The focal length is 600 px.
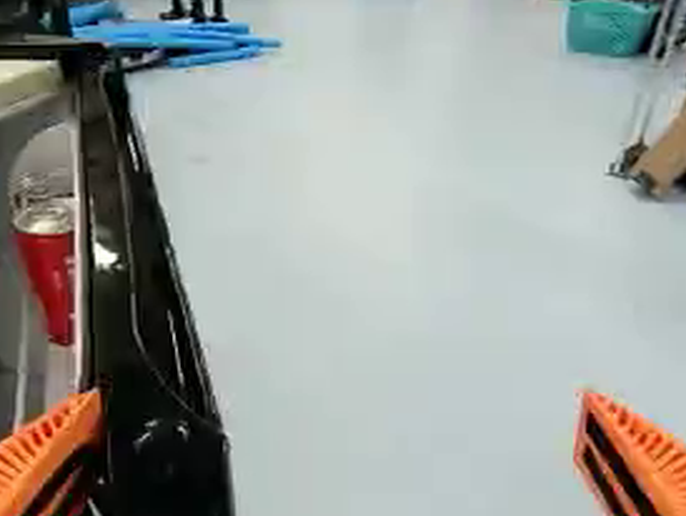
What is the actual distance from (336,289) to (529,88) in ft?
7.551

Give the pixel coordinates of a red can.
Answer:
[46,266]

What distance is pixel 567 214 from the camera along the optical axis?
2051 mm

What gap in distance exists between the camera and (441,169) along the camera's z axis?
233.3 centimetres

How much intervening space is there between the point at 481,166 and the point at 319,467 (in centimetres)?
160.5

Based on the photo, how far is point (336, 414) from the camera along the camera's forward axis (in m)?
1.199

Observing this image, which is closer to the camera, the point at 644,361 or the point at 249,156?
the point at 644,361

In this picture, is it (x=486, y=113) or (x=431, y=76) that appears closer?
(x=486, y=113)

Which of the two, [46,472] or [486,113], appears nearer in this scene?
[46,472]

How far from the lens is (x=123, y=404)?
16.8 centimetres

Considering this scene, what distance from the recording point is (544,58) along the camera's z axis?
398.8 centimetres

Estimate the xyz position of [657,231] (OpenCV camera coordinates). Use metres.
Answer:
(1.042, -0.087, 1.992)

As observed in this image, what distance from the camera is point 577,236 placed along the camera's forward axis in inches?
76.02

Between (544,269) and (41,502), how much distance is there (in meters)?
1.739

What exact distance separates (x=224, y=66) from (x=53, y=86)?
3176mm

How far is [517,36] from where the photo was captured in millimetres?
4492

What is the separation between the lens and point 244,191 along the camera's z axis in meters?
2.071

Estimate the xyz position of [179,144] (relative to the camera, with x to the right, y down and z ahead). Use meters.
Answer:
(-0.663, -0.461, 2.426)
